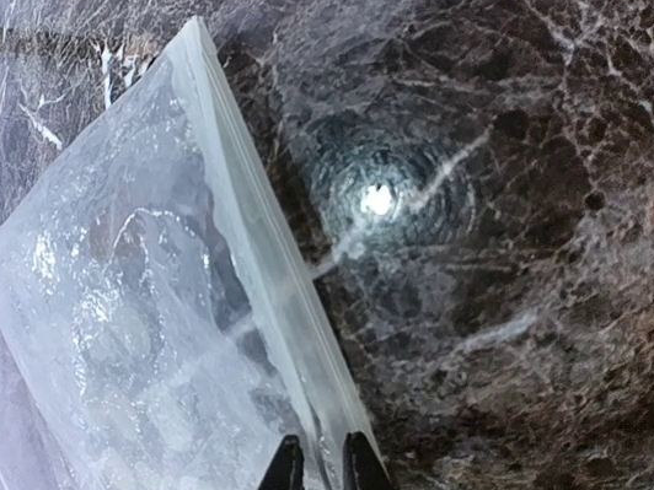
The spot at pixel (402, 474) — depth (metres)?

0.096m

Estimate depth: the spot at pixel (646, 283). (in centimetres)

6.1cm

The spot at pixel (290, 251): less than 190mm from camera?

yes

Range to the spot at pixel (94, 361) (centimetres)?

16.6cm

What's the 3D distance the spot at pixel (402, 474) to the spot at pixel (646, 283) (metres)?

0.073m

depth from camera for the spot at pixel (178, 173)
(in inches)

4.6in

